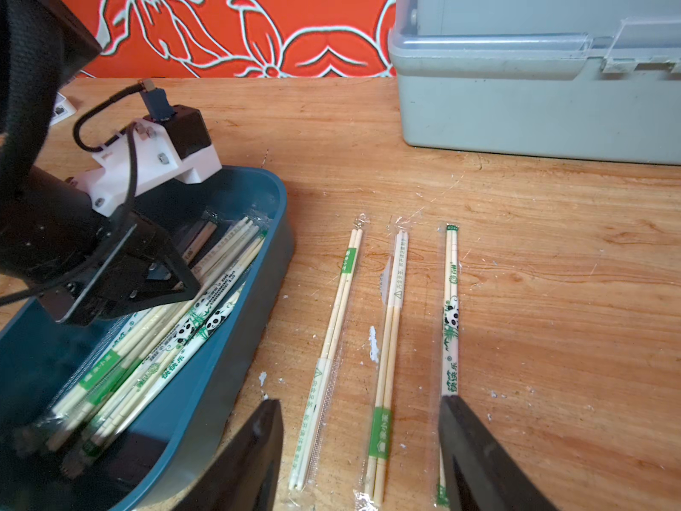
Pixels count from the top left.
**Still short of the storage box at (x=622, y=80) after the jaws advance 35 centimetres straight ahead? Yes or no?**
No

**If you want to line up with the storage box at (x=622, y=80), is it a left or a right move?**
Right, I think.

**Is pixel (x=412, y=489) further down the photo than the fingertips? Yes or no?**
Yes.

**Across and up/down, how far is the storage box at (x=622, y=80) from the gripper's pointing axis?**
The gripper should go 21.5 centimetres to the right and 9.9 centimetres up.

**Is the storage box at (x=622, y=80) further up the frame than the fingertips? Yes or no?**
Yes.

